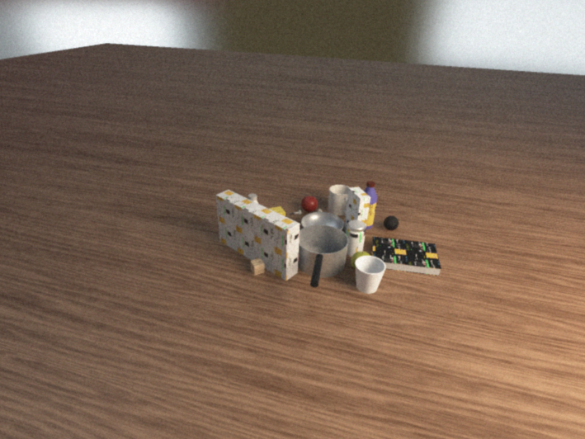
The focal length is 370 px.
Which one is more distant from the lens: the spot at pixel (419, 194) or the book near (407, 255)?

spot at pixel (419, 194)

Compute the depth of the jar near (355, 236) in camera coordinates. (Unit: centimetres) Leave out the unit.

124

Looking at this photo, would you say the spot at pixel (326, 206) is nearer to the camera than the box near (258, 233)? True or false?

false

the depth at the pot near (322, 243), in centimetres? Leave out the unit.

132

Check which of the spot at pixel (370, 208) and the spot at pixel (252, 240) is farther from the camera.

spot at pixel (370, 208)

